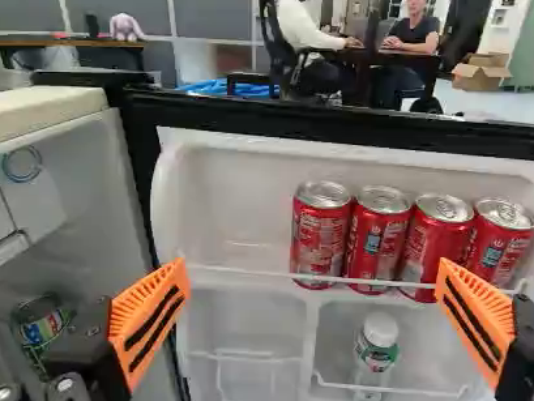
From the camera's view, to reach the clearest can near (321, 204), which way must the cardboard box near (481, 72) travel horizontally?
left

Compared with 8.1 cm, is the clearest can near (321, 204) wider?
No

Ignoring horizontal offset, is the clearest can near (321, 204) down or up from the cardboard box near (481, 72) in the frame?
down

